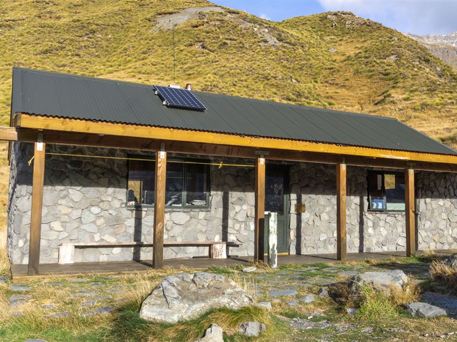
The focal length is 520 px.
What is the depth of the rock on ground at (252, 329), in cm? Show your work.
Endpoints: (238, 329), (266, 329)
Actual size: about 26.8 cm
Apparent size = 266 - 238 = 28 px
Distance = focal length * actual size / apparent size = 520 * 26.8 / 28 = 497.7 cm
